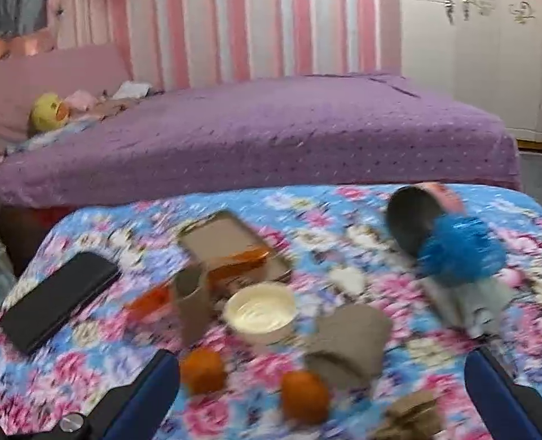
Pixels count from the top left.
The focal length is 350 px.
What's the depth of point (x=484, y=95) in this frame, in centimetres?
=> About 209 centimetres
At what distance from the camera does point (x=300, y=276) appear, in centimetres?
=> About 34 centimetres
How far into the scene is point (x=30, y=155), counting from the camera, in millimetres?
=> About 1220 millimetres
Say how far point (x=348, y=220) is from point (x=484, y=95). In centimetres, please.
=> About 241 centimetres
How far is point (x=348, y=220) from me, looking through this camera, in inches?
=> About 16 inches
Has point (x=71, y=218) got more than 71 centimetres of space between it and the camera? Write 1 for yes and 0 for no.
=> 0
